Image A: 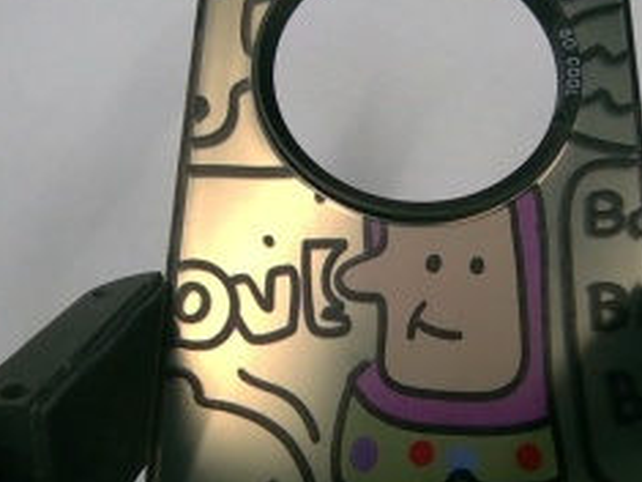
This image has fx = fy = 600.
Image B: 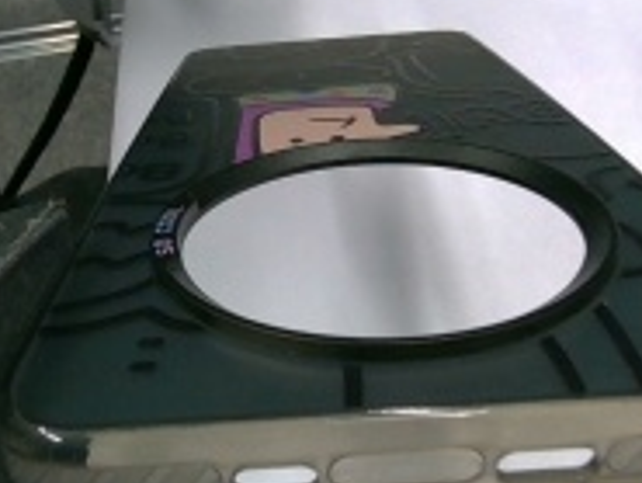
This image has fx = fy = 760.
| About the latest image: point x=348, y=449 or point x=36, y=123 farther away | point x=36, y=123 |
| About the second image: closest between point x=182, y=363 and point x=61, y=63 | point x=182, y=363 |
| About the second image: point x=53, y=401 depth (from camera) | 7.0 cm |
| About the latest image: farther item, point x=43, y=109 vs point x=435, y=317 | point x=43, y=109 |
